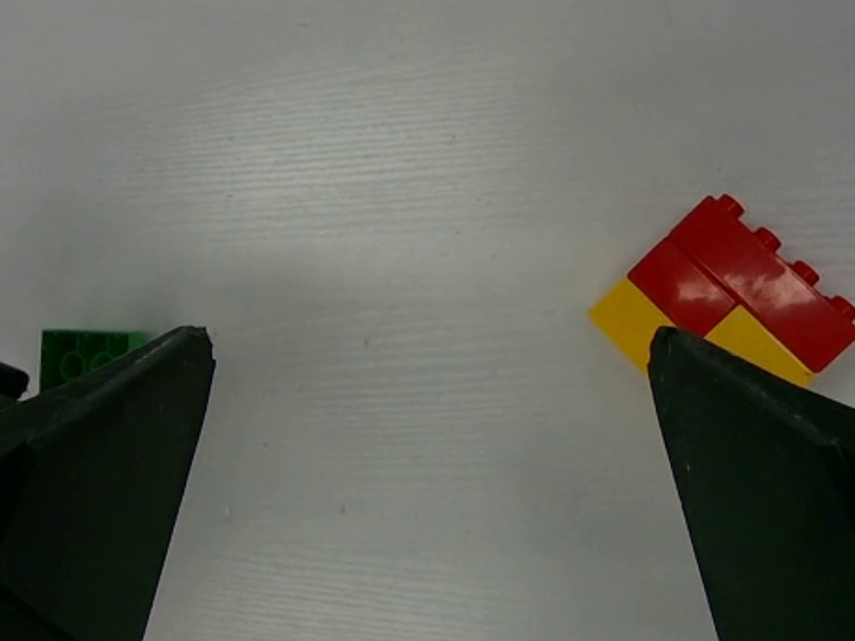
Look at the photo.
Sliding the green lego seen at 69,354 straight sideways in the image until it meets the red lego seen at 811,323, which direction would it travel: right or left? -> right
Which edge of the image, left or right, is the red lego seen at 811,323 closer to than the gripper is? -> right
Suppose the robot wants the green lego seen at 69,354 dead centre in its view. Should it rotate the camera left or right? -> left
